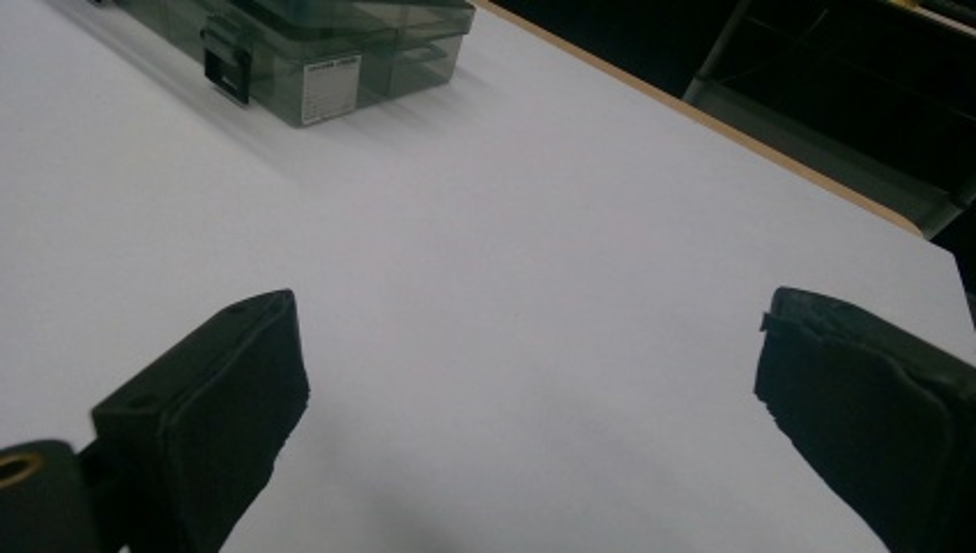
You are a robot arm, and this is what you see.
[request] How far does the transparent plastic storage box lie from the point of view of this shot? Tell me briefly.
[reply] It's roughly 21.7 cm from the lens.
